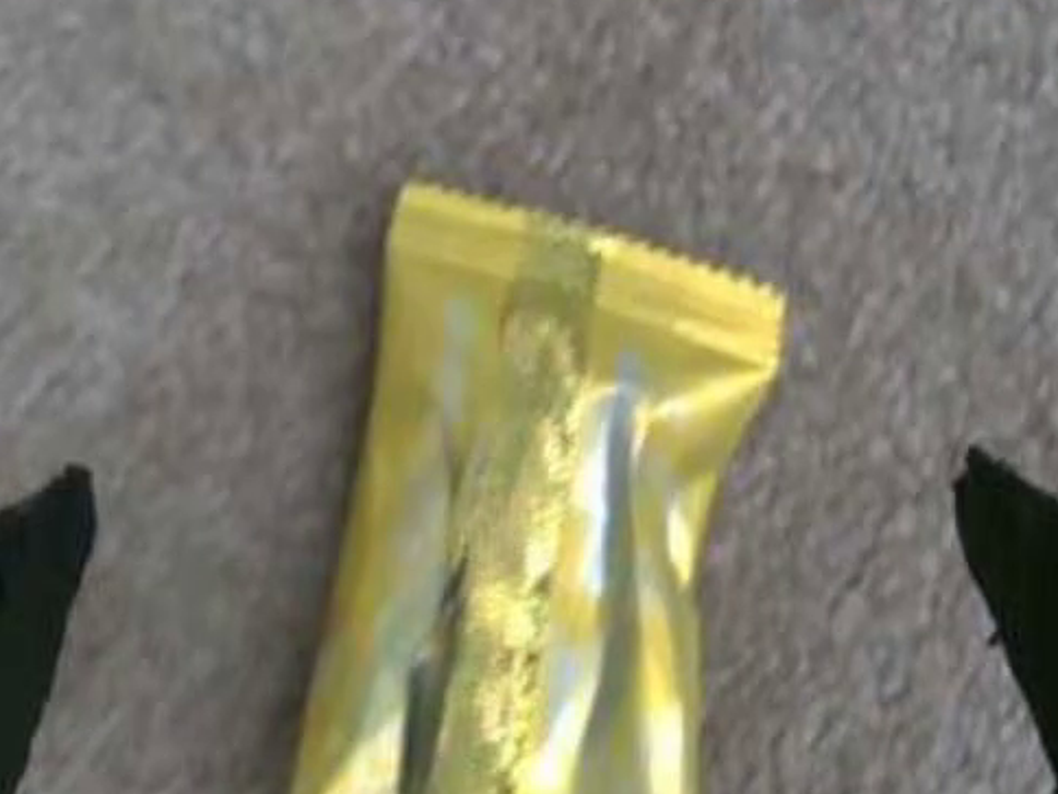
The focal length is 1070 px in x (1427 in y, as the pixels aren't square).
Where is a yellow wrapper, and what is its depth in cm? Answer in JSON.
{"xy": [532, 617], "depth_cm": 14.1}
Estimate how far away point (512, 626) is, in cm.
14.1
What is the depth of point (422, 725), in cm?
13.9
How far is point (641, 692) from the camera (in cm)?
14.0
